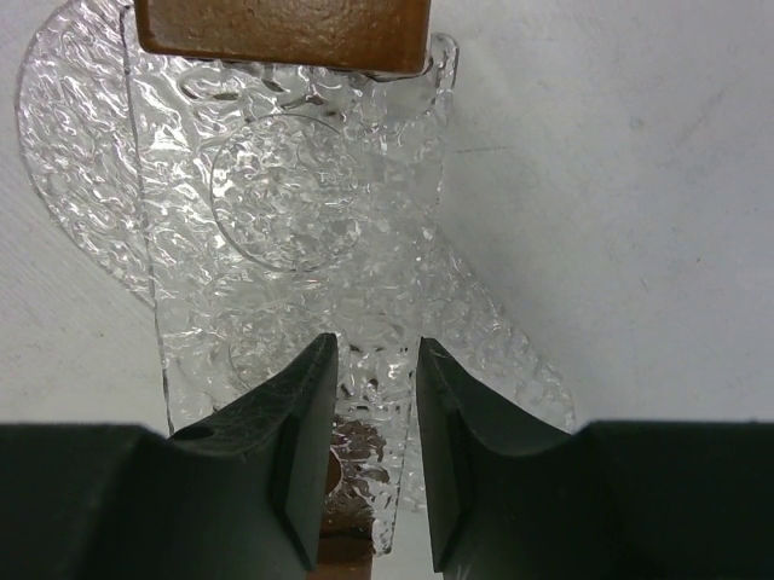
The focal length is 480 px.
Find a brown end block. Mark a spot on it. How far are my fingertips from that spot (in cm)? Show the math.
Where the fingertips would meet: pixel (375, 348), depth: about 14.9 cm
Brown end block: pixel (360, 35), depth: about 9.2 cm
Forward = object depth - fingertip depth = 9.2 - 14.9 = -5.7 cm
Right of the fingertips: about -0.2 cm
Down from the fingertips: about -6.8 cm
Distance = sqrt(forward^2 + right^2 + down^2) = sqrt((-5.7)^2 + (-0.2)^2 + (-6.8)^2) = 8.9 cm
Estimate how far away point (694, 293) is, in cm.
20.7
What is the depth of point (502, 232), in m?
0.196
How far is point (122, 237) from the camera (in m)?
0.196
